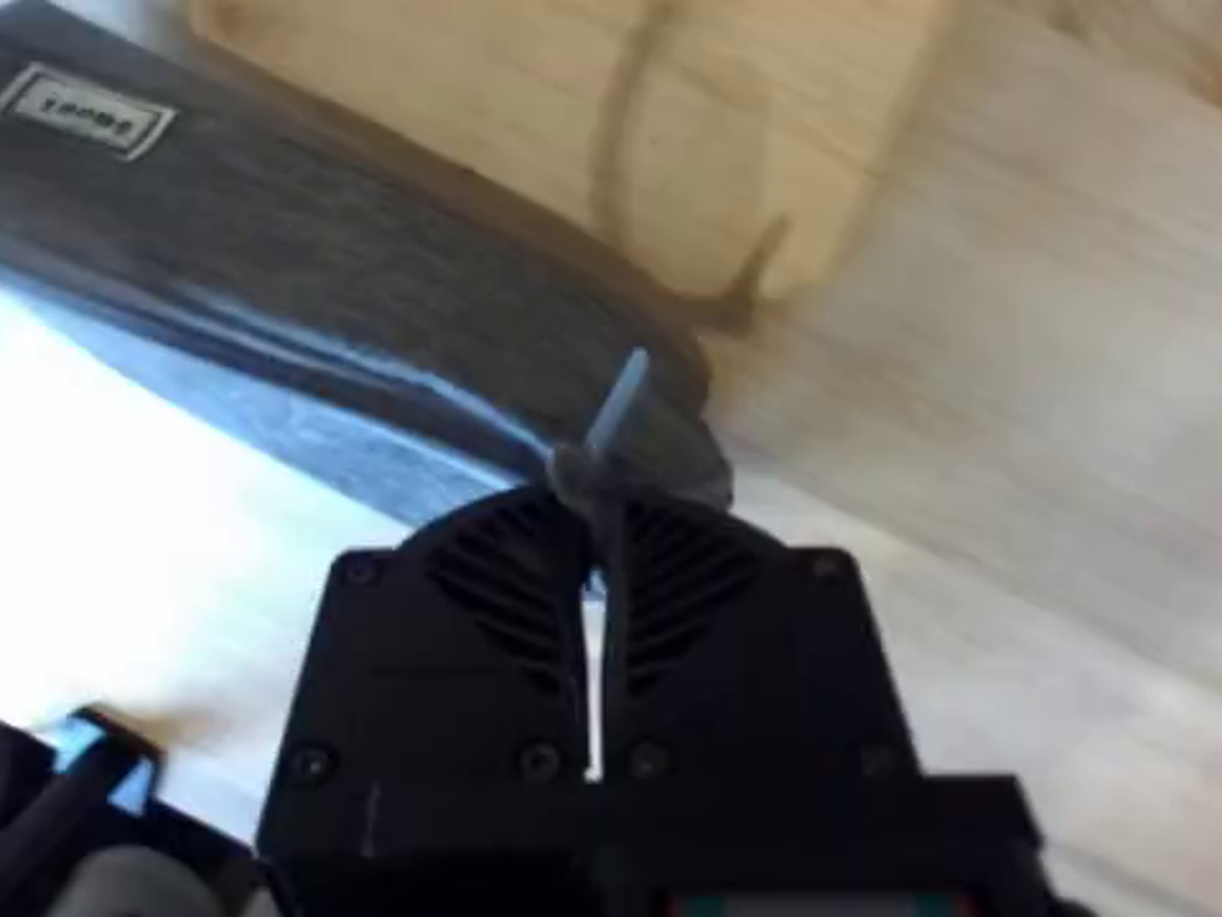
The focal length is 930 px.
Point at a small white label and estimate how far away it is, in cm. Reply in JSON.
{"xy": [52, 100], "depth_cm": 22.6}
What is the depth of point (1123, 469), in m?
0.254
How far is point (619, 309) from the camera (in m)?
0.236
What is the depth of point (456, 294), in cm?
22.0
